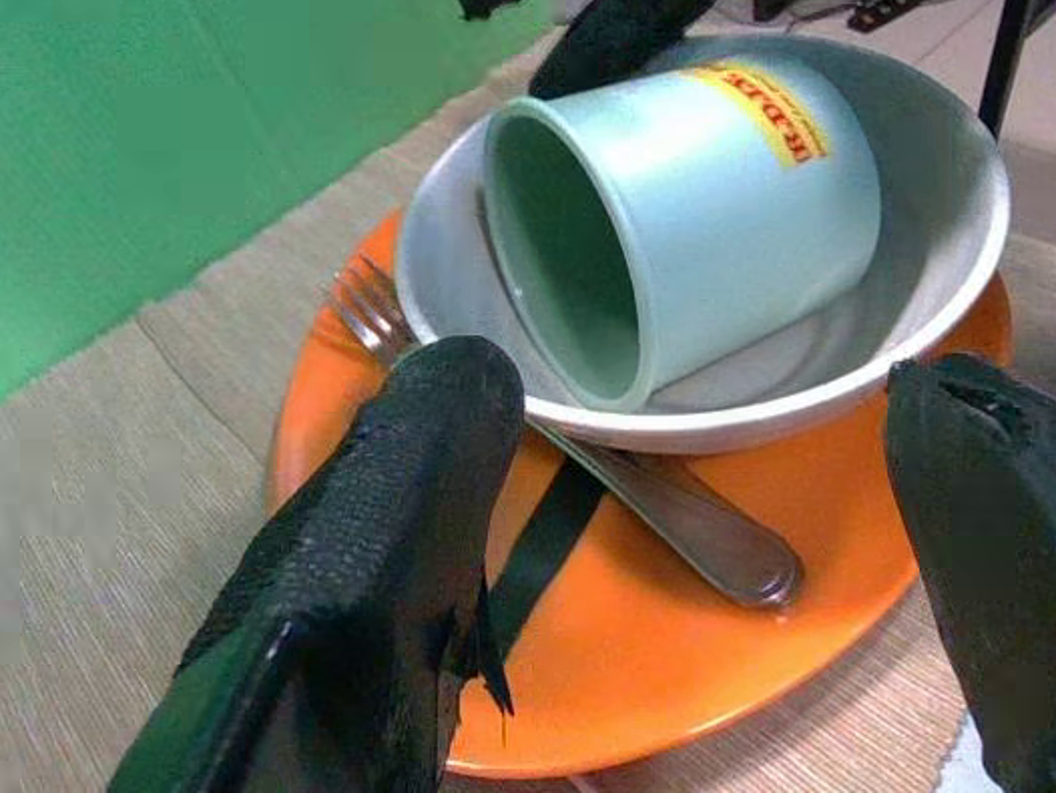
Say the depth of the mug. (in m) Digits only.
Answer:
0.187
What's the straight distance from the mug at (677, 211) over to the orange plate at (633, 661) in m? Digits only.
Answer:
0.108
I'm curious how long the mug is. (in m) Digits only.
Answer:
0.111
Give me the width of the mug, please. (in m) Digits only.
Answer:
0.072
Give me the range from the camera to the white bowl. (in m) Digits only.
Answer:
0.221
